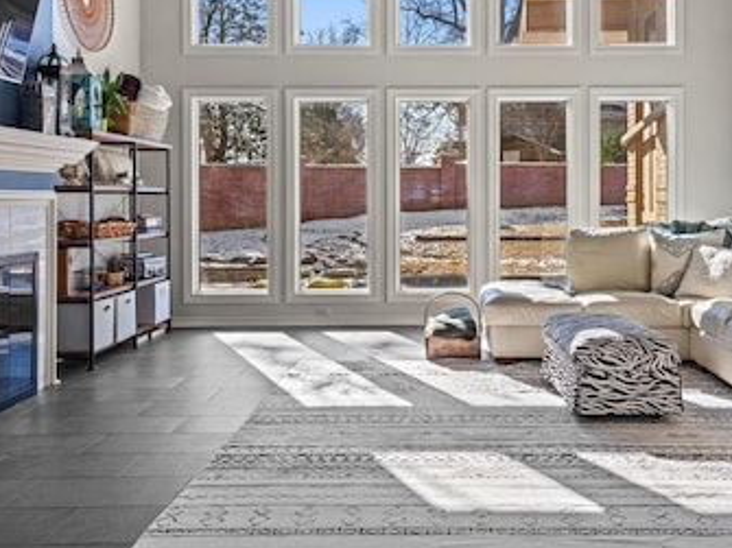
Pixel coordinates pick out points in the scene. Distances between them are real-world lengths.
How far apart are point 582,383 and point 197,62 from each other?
490cm

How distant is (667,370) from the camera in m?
4.29

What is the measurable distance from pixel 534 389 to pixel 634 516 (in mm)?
1966

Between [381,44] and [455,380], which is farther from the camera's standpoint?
[381,44]

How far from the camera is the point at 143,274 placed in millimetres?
7040

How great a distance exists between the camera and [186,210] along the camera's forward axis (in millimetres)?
7886

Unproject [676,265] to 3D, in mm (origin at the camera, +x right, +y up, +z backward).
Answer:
(2194, 55, -6151)

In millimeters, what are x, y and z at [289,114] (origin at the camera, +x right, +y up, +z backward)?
(-655, 1386, -7772)

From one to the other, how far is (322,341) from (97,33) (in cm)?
287

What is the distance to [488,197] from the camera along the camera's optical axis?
25.3ft

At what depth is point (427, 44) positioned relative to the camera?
25.1 ft

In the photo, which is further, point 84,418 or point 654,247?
point 654,247

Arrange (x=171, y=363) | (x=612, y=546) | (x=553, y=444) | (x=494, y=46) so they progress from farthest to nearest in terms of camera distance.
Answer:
1. (x=494, y=46)
2. (x=171, y=363)
3. (x=553, y=444)
4. (x=612, y=546)

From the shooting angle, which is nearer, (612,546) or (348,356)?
(612,546)

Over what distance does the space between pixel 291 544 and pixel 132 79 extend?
455cm

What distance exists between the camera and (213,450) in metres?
4.11

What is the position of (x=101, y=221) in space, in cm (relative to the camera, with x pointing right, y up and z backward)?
(-186, 39, -661)

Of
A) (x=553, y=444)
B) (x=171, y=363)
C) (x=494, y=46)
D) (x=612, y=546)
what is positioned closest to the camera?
(x=612, y=546)

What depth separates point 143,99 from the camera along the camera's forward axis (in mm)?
6706

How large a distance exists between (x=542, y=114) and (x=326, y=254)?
2259 millimetres

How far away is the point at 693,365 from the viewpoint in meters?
5.66

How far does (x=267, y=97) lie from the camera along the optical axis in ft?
25.6

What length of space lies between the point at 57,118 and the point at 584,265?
143 inches
